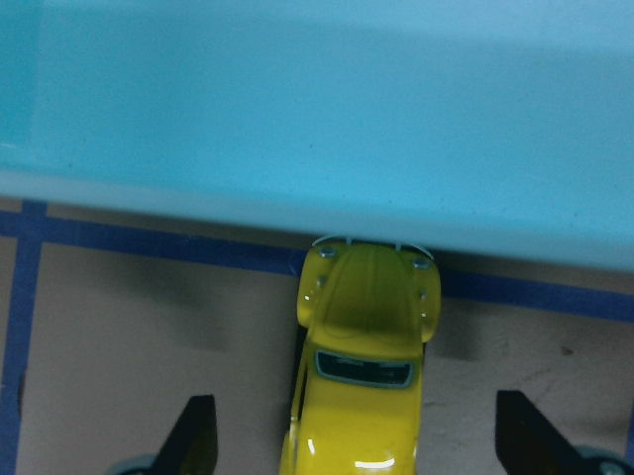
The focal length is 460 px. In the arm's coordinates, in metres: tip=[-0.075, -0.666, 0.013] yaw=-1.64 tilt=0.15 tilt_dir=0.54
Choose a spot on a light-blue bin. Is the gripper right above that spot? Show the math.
Light-blue bin: pixel (317, 119)
Going straight down, the gripper lands at: (354, 406)
Offset right in the picture ≈ -0.011 m
Offset up in the picture ≈ 0.102 m
Picture right, in the arm's axes = (cos(yaw), sin(yaw)) = (cos(-1.64), sin(-1.64)) = (-0.069, -0.998)
Picture up, in the arm's axes = (-sin(yaw), cos(yaw)) = (0.998, -0.069)
Move = offset right × picture right + offset up × picture up = -0.011 × (-0.069, -0.998) + 0.102 × (0.998, -0.069) = (0.103, 0.004) m
Target = tip + move = (-0.075, -0.666) + (0.103, 0.004) = (0.028, -0.662) m
Distance to move = √(0.103² + 0.004²) = 0.103 m
Lined up (within 0.02 m)? 0.103 ≥ 0.02, so no
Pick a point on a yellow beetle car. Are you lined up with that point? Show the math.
Yellow beetle car: pixel (364, 328)
Going straight down, the gripper lands at: (354, 406)
Offset right in the picture ≈ 0.004 m
Offset up in the picture ≈ 0.029 m
Picture right, in the arm's axes = (cos(yaw), sin(yaw)) = (cos(-1.64), sin(-1.64)) = (-0.069, -0.998)
Picture up, in the arm's axes = (-sin(yaw), cos(yaw)) = (0.998, -0.069)
Move = offset right × picture right + offset up × picture up = 0.004 × (-0.069, -0.998) + 0.029 × (0.998, -0.069) = (0.029, -0.006) m
Target = tip + move = (-0.075, -0.666) + (0.029, -0.006) = (-0.046, -0.672) m
Distance to move = √(0.029² + (-0.006)²) = 0.030 m
Lined up (within 0.02 m)? 0.030 ≥ 0.02, so no
